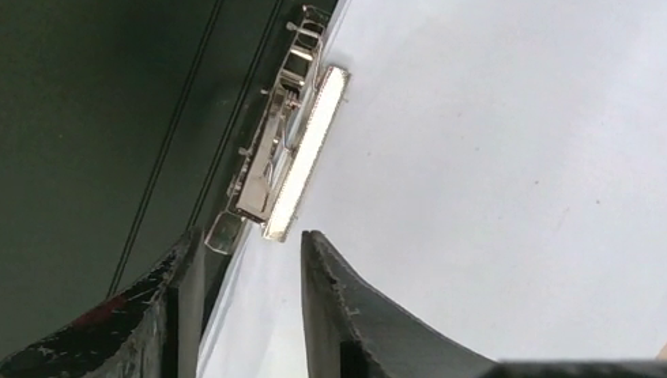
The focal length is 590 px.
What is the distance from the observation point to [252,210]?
23.0 cm

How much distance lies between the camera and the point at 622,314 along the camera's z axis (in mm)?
304

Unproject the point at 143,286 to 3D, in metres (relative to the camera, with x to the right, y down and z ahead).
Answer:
(-0.033, 0.017, 0.101)

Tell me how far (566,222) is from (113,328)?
0.234m

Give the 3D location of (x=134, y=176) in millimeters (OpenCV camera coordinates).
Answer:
(-75, -5, 213)

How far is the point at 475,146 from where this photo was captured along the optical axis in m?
0.247

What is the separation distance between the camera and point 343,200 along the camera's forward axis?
24.0cm

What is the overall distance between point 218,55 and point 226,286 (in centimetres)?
9.2

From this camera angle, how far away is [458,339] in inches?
11.10

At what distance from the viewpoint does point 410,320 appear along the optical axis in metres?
0.093

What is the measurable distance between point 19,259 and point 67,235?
0.067 ft

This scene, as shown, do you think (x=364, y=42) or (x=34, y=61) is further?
(x=364, y=42)

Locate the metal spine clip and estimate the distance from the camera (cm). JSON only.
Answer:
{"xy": [290, 135], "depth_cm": 22.3}

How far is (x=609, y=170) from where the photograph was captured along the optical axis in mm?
269

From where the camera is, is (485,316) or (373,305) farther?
(485,316)

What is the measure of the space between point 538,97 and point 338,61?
86mm

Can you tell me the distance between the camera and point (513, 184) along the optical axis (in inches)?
10.20

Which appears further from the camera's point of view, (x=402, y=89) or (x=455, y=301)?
(x=455, y=301)
